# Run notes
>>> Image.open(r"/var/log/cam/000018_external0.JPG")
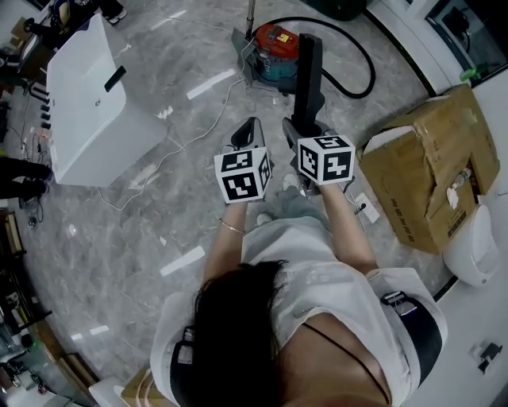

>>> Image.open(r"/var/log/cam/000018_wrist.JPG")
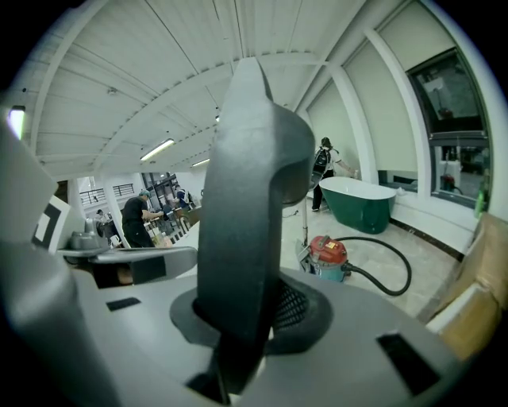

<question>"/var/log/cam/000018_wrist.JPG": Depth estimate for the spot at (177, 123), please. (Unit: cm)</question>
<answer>~225 cm</answer>
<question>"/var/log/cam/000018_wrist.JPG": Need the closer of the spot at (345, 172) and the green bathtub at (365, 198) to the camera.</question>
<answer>the green bathtub at (365, 198)</answer>
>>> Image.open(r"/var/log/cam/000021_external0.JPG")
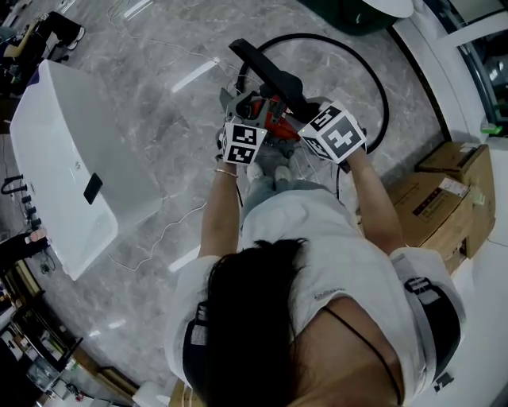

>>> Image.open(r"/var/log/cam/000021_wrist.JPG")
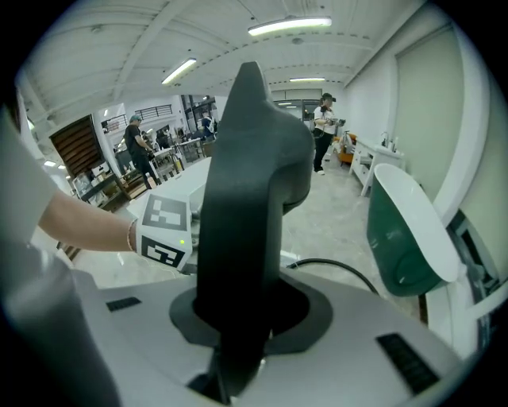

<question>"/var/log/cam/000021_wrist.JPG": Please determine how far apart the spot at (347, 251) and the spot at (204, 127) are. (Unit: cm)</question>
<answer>~436 cm</answer>
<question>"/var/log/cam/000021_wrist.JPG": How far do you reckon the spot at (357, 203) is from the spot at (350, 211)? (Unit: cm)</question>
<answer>~28 cm</answer>
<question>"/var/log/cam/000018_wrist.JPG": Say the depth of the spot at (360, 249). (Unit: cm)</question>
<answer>~107 cm</answer>
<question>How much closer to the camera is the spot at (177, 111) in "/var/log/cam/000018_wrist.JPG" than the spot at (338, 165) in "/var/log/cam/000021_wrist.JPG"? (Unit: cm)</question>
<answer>68 cm</answer>
